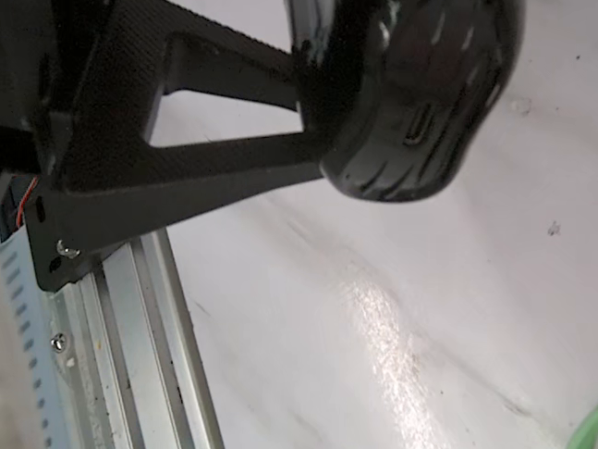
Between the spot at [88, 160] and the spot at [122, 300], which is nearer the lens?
the spot at [88, 160]
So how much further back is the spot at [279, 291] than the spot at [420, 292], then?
40 mm
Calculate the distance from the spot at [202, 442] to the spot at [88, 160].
182 mm
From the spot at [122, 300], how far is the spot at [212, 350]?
67 mm
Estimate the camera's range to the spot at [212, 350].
288 mm
